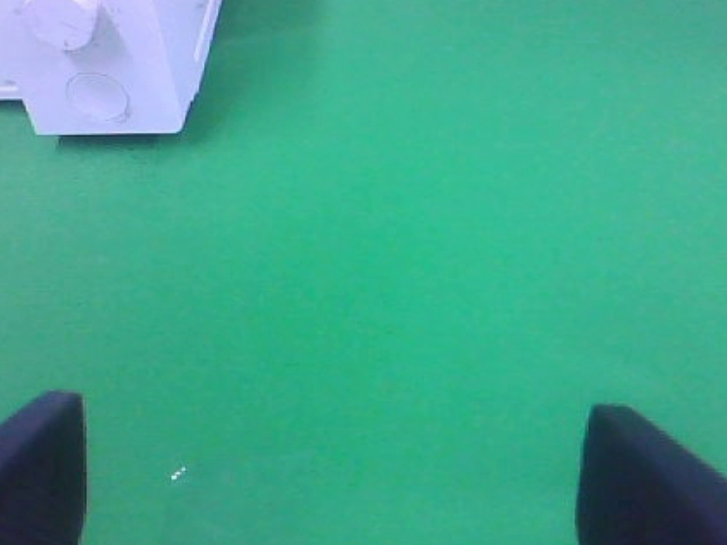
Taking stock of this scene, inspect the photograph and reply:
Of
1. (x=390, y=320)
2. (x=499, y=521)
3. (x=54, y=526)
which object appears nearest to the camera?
(x=54, y=526)

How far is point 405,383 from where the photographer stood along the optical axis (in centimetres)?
41.8

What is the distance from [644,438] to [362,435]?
0.297 m

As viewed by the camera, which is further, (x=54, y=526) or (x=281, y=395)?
(x=281, y=395)

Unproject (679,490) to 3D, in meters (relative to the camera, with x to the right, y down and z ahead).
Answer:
(0.035, 0.024, 0.098)

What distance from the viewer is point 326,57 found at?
59.4 centimetres

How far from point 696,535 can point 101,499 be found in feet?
1.098

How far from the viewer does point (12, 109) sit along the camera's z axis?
569 mm

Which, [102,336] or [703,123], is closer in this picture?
[102,336]

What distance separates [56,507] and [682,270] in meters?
0.406

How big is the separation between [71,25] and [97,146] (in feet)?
0.345

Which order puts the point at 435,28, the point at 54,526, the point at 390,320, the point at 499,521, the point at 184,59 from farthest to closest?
the point at 435,28
the point at 184,59
the point at 390,320
the point at 499,521
the point at 54,526

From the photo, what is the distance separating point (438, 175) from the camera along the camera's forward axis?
51.2 centimetres

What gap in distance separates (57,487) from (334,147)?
1.441 ft

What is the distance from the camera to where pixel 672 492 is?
0.099 m

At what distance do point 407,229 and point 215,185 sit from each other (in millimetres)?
121

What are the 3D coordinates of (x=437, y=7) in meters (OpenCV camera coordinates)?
(0.054, -0.194, 0.629)

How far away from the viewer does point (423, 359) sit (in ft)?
1.398

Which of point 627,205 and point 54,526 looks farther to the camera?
point 627,205

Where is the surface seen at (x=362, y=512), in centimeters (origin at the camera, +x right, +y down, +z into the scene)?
(-0.1, 10.2, 37.6)

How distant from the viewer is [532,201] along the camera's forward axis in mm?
495

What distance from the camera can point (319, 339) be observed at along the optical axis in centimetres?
43.6

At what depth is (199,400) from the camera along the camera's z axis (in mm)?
415
